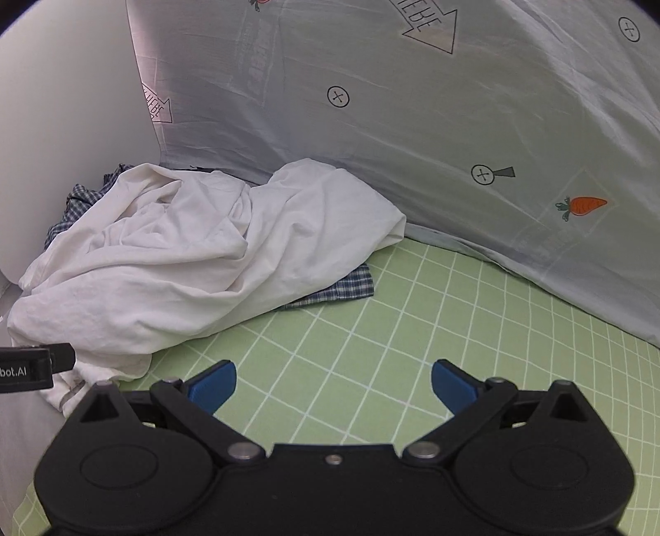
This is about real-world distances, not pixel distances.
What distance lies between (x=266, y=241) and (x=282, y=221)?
3.1 centimetres

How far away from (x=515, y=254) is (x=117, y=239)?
1.553 ft

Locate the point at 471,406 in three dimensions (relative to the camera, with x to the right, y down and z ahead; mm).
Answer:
(35, 31, 71)

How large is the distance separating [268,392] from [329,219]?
0.628ft

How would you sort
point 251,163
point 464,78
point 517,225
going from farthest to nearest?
1. point 251,163
2. point 517,225
3. point 464,78

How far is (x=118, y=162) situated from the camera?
0.415 m

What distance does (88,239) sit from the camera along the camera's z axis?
278mm

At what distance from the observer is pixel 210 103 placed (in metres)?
0.406

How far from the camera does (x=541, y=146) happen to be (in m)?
0.233

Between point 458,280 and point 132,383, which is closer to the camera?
point 132,383

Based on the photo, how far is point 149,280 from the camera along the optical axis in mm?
243

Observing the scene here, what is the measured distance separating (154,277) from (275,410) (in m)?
0.165

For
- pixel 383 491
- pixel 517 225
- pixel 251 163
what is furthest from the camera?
pixel 251 163

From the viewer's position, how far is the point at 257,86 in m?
0.343

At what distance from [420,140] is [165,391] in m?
0.320

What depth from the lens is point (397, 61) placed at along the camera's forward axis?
0.239 meters

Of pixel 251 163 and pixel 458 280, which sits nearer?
pixel 458 280

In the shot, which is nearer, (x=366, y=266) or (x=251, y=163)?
(x=366, y=266)

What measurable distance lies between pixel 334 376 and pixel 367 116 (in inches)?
10.88

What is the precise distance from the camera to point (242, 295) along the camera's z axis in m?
0.276

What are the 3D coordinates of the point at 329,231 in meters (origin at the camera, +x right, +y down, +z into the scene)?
(-0.008, -0.059, 0.329)

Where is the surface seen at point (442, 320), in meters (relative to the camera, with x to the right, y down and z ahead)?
(0.115, 0.037, 0.323)

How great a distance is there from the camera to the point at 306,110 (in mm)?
334
